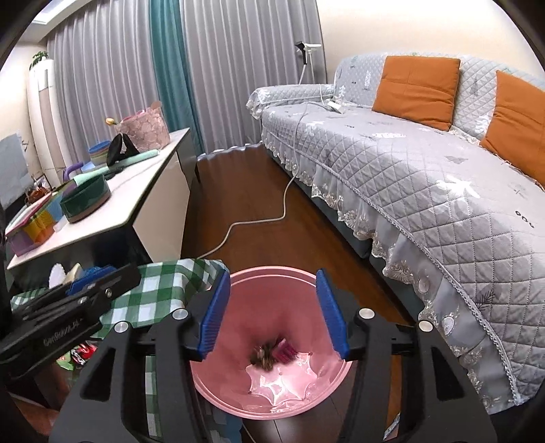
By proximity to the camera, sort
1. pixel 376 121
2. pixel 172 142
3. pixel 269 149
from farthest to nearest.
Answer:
pixel 269 149, pixel 172 142, pixel 376 121

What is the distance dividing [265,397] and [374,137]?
2.315 ft

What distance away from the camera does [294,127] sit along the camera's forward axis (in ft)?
2.808

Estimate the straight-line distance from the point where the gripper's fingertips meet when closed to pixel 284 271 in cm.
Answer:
22.3

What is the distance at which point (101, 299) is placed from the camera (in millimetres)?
95

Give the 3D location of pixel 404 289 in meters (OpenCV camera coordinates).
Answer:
(0.340, 0.170, 0.444)

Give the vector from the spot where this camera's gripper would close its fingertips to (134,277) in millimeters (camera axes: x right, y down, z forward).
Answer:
(-109, 5, 5)

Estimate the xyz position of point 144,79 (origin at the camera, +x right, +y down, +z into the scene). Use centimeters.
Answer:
(-121.2, -137.1, 134.8)

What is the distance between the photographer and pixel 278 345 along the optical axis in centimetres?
43.7

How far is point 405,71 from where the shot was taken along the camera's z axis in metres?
0.682

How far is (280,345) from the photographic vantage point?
43.3cm

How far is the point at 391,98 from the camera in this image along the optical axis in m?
0.799

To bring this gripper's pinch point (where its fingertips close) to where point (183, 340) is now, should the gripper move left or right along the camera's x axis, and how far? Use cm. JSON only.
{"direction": "left", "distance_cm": 3.4}

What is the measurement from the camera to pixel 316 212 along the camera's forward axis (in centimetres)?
95.2

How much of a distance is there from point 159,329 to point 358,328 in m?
0.077

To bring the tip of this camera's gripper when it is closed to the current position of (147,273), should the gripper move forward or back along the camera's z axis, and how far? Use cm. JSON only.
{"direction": "forward", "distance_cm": 18.7}

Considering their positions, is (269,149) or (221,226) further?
(269,149)

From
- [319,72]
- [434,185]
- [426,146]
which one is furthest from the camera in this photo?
[319,72]

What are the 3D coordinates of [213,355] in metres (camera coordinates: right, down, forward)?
(-0.103, 0.229, 0.302)

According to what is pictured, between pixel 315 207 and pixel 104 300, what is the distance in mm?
956

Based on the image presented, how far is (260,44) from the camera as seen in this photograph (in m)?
1.483

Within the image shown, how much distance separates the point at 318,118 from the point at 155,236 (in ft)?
2.510

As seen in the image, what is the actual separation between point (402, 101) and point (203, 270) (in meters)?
1.082

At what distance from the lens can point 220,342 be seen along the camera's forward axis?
1.113ft

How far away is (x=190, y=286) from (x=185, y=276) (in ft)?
0.063

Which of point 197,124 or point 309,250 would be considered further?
point 197,124

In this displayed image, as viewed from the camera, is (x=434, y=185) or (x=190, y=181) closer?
(x=434, y=185)
